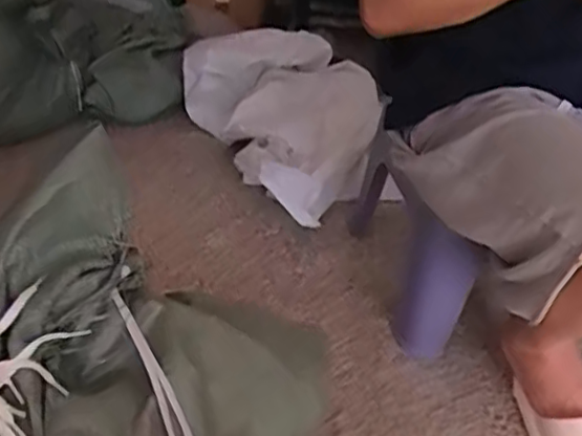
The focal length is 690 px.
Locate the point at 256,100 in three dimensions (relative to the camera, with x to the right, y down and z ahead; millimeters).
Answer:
(-73, -250, 1459)

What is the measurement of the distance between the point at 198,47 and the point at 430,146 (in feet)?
2.316

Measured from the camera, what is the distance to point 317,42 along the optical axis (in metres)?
1.497

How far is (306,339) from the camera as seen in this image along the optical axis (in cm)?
93.4

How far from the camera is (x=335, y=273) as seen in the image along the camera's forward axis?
1255 mm

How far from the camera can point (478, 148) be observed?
83.9cm

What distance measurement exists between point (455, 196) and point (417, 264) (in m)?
0.256

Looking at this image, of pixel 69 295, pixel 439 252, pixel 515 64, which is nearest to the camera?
pixel 69 295

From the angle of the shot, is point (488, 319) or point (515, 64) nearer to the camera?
point (515, 64)

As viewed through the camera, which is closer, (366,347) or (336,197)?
(366,347)

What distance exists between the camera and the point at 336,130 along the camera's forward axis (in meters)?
1.352

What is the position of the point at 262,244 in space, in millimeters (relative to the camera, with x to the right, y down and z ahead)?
(-52, 49, 1270)

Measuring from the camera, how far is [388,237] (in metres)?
1.292

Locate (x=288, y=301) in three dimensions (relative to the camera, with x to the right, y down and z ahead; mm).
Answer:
(-3, 145, 1197)

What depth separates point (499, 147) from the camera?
798mm

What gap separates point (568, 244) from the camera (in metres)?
0.746

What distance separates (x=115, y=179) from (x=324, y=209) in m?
0.746

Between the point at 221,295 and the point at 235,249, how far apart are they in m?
0.108

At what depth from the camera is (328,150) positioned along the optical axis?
134.1 cm

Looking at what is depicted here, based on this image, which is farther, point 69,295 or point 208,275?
point 208,275

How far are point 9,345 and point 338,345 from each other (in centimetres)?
65.7

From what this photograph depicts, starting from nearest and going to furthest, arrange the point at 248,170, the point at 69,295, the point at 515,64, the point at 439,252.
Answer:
the point at 69,295
the point at 515,64
the point at 439,252
the point at 248,170

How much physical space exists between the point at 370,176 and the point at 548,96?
1.395 feet
